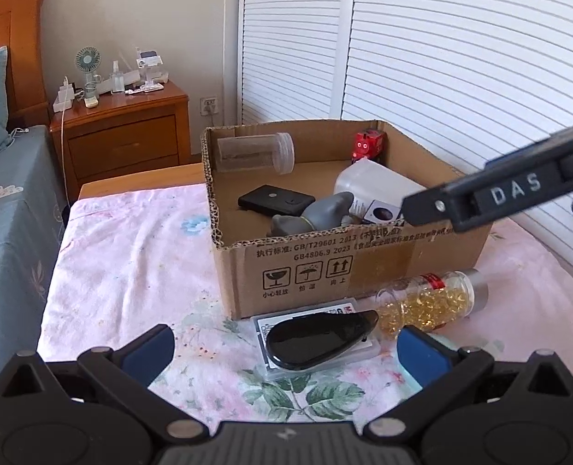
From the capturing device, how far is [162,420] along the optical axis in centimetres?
6.0

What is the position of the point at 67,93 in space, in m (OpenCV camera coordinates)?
(-0.774, -0.502, 0.963)

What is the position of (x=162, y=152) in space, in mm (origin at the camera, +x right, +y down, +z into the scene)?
(-430, -282, 1126)

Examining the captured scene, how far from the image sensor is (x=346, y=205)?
285 mm

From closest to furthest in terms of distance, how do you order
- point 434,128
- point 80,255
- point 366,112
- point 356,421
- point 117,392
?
point 117,392 → point 356,421 → point 80,255 → point 434,128 → point 366,112

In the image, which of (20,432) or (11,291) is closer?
(20,432)

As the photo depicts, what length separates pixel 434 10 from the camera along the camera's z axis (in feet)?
1.715

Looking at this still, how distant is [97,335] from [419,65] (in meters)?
0.708

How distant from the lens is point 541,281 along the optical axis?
30.6 centimetres

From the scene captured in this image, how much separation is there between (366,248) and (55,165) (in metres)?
1.096

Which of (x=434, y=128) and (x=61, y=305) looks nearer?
(x=61, y=305)

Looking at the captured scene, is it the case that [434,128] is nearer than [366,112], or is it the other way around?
[434,128]

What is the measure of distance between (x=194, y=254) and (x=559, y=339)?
14.75 inches

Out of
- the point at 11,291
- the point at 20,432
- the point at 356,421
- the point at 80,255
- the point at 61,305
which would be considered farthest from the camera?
the point at 11,291

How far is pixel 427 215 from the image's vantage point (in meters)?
0.171

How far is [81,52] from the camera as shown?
3.103 ft

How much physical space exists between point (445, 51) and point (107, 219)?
63.8 cm

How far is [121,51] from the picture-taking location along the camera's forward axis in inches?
45.18

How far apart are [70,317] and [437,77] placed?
2.302ft

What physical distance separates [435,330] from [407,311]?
0.043m

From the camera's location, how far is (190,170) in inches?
18.54

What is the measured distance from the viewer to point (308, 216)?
28.6 cm

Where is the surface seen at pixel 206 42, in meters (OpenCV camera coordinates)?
(-0.353, -0.845, 1.328)
